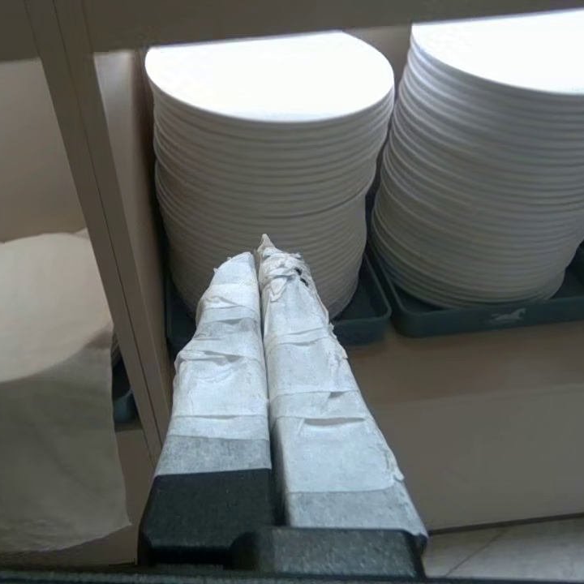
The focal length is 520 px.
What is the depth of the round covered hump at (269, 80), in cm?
48.6
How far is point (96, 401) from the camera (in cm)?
52.4
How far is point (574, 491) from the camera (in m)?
0.754
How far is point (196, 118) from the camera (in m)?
0.452
